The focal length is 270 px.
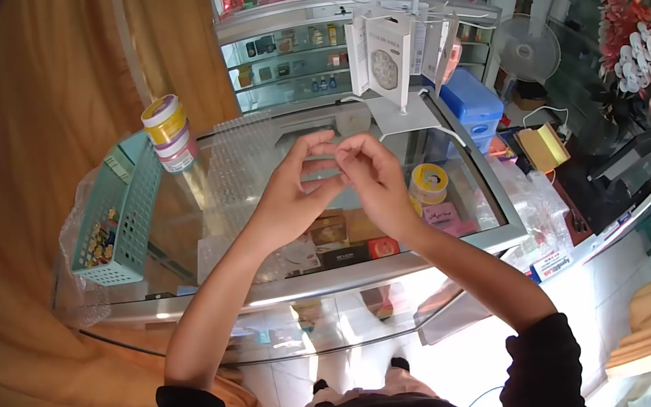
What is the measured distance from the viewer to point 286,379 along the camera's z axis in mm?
1136

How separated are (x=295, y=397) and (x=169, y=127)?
126.8 centimetres

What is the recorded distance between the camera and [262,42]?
1.430 m

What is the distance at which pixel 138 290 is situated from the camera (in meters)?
0.587

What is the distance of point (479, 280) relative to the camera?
0.250 m

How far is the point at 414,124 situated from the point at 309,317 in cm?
114.3

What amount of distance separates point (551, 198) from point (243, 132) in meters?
0.775

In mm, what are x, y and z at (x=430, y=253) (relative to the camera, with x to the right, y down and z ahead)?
(107, 51, 262)

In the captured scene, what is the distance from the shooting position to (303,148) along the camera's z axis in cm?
27.4

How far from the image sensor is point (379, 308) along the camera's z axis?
1154 millimetres

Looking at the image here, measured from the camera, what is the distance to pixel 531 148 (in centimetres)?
64.7

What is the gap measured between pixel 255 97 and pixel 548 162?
1.956 m

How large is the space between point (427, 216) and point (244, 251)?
0.434 meters

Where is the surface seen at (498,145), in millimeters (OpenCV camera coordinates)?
(486, -173, 646)

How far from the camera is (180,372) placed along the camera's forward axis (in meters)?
0.228

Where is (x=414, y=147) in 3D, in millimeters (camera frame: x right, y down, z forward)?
(228, -147, 666)

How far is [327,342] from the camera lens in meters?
1.172
